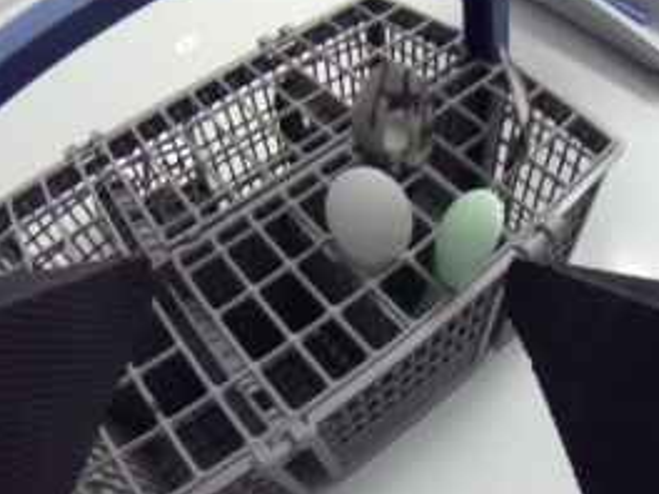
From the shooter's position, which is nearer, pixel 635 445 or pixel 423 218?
pixel 635 445

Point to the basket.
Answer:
(300, 410)

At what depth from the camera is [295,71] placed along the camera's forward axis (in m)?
0.23

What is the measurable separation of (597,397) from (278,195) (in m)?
0.14

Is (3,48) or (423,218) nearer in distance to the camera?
(3,48)

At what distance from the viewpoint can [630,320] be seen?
6.8cm

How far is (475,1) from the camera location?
7.73 inches

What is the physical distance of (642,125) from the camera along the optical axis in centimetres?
34.2

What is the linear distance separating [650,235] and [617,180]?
44mm

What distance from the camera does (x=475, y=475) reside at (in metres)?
0.24

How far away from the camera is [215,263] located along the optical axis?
18.6cm

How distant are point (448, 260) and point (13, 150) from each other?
0.38 m

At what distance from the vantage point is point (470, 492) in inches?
9.46

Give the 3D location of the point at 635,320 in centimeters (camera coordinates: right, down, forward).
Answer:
(4.0, 1.1, 6.7)

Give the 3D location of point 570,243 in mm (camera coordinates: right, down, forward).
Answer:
(104, 2, 232)

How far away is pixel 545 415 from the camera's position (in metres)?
0.26

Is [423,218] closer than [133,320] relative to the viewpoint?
No

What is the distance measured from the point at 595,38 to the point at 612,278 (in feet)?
1.30
